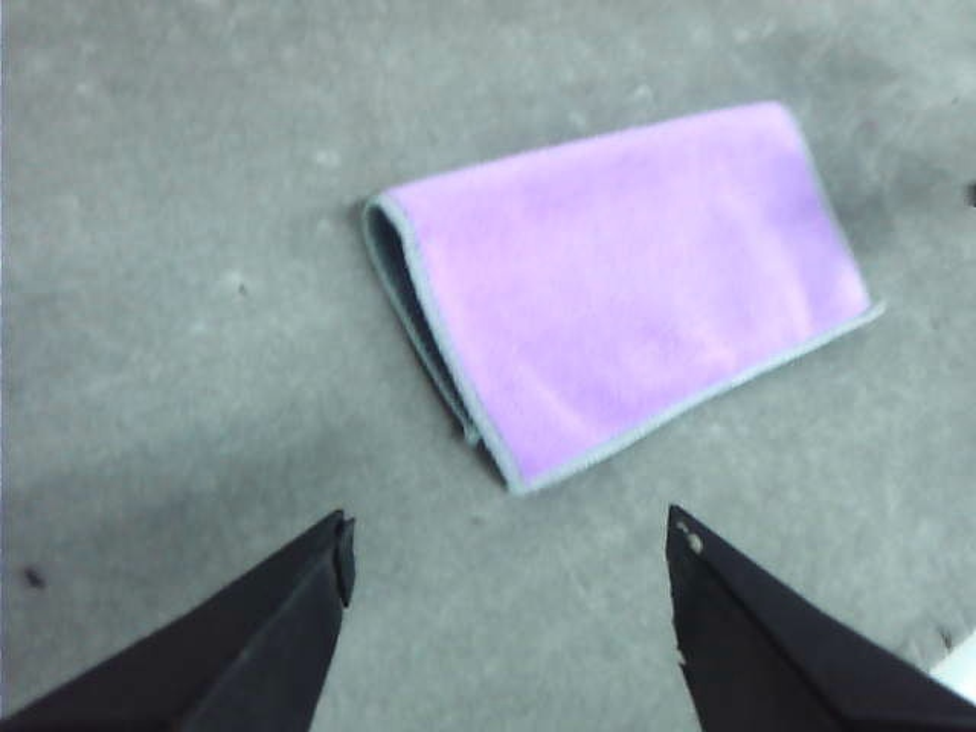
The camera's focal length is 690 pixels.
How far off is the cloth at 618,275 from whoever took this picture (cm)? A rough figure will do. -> 31 centimeters
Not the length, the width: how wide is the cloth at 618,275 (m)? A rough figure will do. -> 0.13 meters
